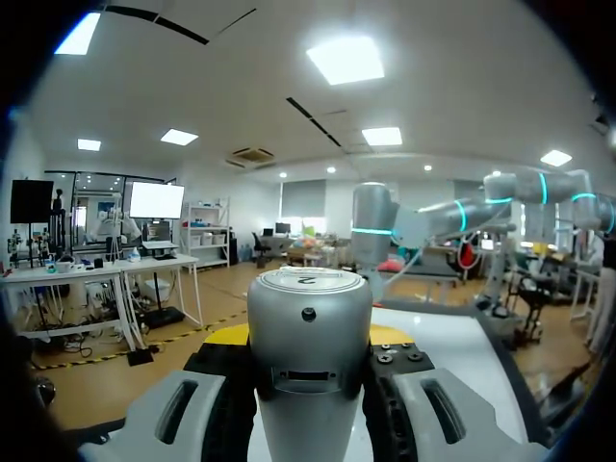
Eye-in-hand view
Is it more than 41ft from the camera to pixel x=276, y=262? Return a boolean.
=> False
Pixel x=189, y=307 closer than 10ft to the lens? Return a boolean.
=> True
Which is nearer to us in this shot, pixel x=434, y=225 or pixel x=255, y=99?
=> Pixel x=434, y=225.
If you stretched a string from pixel x=337, y=180 straight to pixel x=320, y=248, how long would it be?
=> ~11.1ft.
Give the range difference of pixel x=337, y=180 relative to pixel x=270, y=127.
=> ~8.4ft.
How far from the camera would you say pixel x=320, y=248 is?
=> ~8.4ft.
